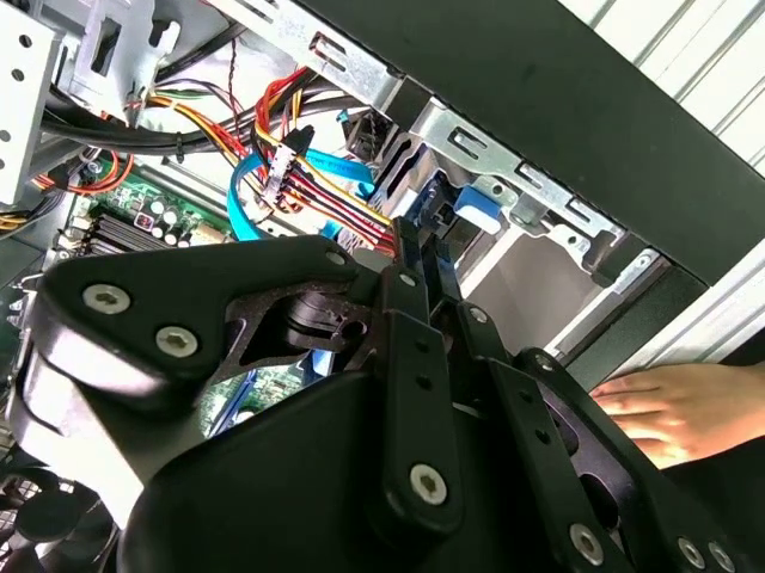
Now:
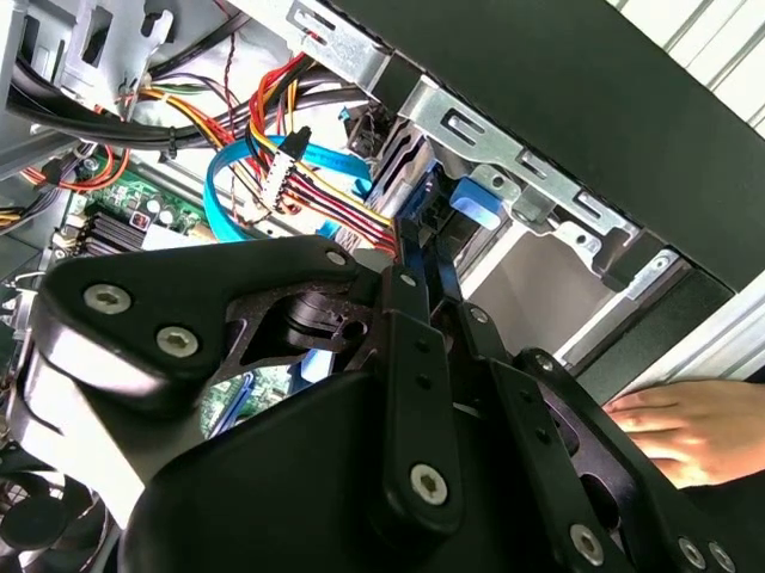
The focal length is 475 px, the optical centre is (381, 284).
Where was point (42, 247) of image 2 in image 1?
[45, 249]
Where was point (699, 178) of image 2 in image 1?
[677, 186]
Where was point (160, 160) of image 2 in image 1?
[163, 162]
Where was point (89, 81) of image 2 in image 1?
[97, 90]
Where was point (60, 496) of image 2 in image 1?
[70, 489]
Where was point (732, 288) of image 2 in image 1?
[706, 282]
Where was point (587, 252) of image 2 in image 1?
[578, 251]
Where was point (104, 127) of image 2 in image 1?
[115, 134]
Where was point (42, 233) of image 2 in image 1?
[45, 235]
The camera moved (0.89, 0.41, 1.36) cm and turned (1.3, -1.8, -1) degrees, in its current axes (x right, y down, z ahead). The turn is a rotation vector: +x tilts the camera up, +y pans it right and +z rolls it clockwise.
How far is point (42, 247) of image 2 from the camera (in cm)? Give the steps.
Same point in image 1: (45, 249)
Lens distortion: small
With the camera's turn undone = (45, 249) rotated by (-1.3, 1.8, 1) degrees = (68, 255)
Parallax in x = 68 − 42 = 26 px
Pixels from centre = 68 − 381 = -313 px
Depth = (focal length × move right − pixels from centre × move ahead) ÷ parallax = (475 × 0.89 − (-313) × 1.36) ÷ 26 = (422.75 − (-425.68)) ÷ 26 = 848.43 ÷ 26 = 32.6 cm
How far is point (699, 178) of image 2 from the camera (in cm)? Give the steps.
Same point in image 1: (677, 186)
Lens distortion: small
With the camera's turn undone = (677, 186) rotated by (-1.3, 1.8, 1) degrees = (698, 201)
Parallax in y = 201 − 178 = 23 px
Pixels from centre = 201 − 284 = -83 px
Depth = (focal length × move down − pixels from centre × move ahead) ÷ parallax = (475 × 0.41 − (-83) × 1.36) ÷ 23 = (194.75 − (-112.88)) ÷ 23 = 307.63 ÷ 23 = 13.4 cm
